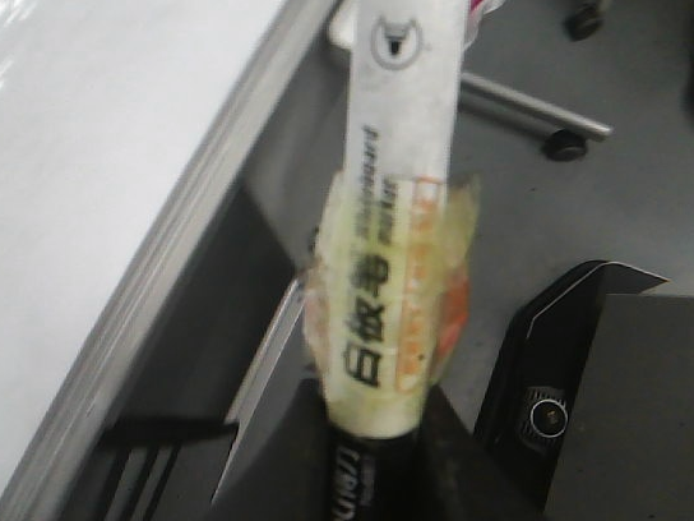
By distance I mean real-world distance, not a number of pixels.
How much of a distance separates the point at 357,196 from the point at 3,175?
15.4cm

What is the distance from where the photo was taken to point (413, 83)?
8.2 cm

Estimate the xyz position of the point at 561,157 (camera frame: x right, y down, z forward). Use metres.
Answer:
(0.383, -0.183, 1.106)

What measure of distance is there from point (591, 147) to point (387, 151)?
44.63 inches

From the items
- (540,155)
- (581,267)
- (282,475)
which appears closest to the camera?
(282,475)

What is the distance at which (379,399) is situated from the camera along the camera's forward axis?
96 millimetres

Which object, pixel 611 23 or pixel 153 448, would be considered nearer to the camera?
pixel 153 448

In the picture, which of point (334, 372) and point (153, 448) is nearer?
point (334, 372)

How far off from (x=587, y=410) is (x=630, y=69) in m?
0.69

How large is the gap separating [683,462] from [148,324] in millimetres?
551

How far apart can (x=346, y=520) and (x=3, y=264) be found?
15.3 centimetres

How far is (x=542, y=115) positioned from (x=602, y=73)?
184 mm

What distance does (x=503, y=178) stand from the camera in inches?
43.85

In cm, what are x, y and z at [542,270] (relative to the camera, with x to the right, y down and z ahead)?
(33.7, 1.6, 107.0)

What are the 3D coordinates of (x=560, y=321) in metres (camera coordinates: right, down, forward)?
(0.316, 0.089, 0.921)

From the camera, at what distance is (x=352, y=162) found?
89mm

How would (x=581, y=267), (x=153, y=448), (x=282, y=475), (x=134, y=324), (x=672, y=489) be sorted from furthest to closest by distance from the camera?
1. (x=581, y=267)
2. (x=672, y=489)
3. (x=153, y=448)
4. (x=134, y=324)
5. (x=282, y=475)

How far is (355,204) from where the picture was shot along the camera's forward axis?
0.09 metres

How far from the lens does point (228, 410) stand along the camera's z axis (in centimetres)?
60.3

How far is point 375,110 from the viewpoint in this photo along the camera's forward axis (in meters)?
0.09

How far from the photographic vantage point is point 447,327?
0.10 m

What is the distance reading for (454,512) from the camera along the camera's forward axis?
0.242 feet

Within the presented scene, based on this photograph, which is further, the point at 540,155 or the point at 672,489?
the point at 540,155
